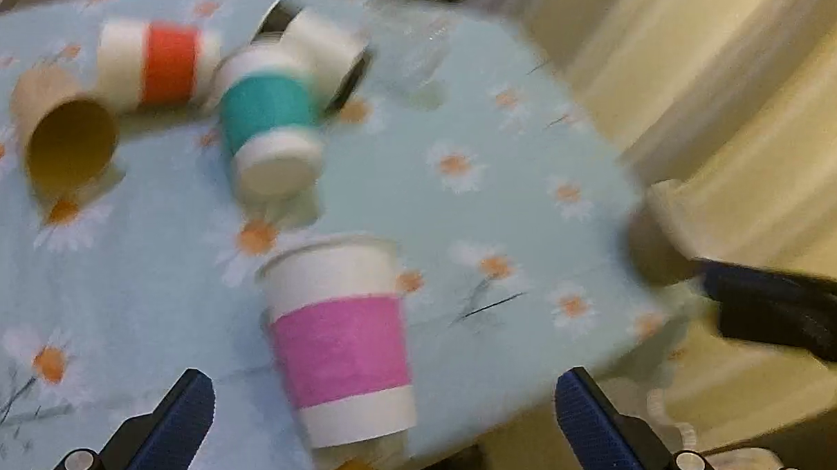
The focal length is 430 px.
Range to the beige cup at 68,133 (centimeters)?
Depth: 20.6 centimeters.
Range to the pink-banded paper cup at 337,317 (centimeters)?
Depth: 18.4 centimeters.
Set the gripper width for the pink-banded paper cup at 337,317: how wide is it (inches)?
That'd be about 2.4 inches.
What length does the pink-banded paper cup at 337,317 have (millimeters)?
Probably 92 millimeters.
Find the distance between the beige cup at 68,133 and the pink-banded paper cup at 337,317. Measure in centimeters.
About 20.8 centimeters, straight-line.
